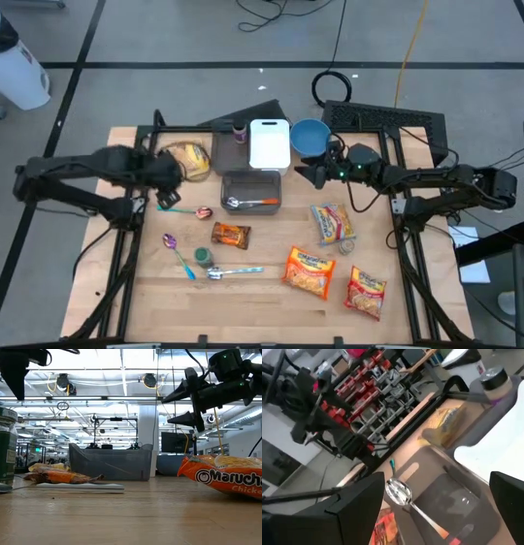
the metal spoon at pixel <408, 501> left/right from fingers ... 3.2cm to the left
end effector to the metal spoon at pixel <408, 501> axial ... 18.6cm
